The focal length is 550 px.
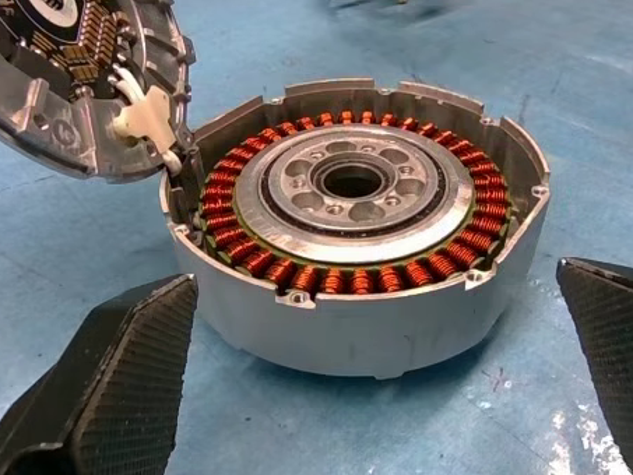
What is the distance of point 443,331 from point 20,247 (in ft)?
0.389

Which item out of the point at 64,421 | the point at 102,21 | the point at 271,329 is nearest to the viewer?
the point at 64,421

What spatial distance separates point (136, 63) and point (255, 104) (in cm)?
3.5

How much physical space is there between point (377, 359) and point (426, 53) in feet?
0.598

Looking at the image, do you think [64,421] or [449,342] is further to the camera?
[449,342]

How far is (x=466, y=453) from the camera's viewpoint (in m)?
0.111

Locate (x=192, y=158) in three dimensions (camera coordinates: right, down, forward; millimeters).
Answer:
(-31, -20, 140)

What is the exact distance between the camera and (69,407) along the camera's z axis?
2.55 inches

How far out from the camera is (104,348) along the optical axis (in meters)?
0.073

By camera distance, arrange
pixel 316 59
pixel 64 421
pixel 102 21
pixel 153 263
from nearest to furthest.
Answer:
pixel 64 421 → pixel 102 21 → pixel 153 263 → pixel 316 59

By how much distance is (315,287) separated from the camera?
0.372 feet

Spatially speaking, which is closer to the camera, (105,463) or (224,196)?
(105,463)

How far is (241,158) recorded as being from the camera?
14.8cm

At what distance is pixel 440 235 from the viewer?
4.76 inches

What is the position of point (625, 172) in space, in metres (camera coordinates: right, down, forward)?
(0.103, -0.022, 0.182)

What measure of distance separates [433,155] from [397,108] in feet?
0.095

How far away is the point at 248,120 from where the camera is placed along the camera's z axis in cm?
15.7

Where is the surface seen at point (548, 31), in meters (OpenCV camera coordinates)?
(0.117, -0.104, 0.271)

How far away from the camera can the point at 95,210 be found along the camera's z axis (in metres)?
0.167

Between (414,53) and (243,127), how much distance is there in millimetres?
126

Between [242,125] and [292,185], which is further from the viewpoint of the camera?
[242,125]

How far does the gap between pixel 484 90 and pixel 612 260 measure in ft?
0.329

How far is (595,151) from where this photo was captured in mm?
191
